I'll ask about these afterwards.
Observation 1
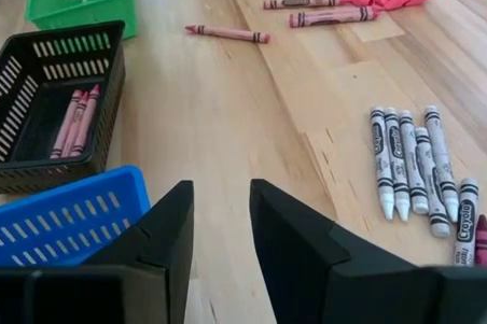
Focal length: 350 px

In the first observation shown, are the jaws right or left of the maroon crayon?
left
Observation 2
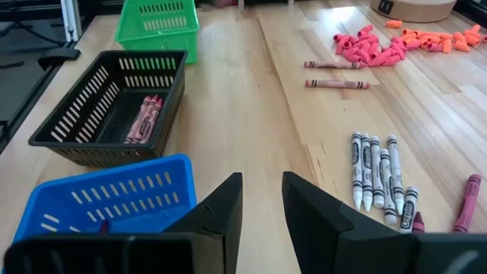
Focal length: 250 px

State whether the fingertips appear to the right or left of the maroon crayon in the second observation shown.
left
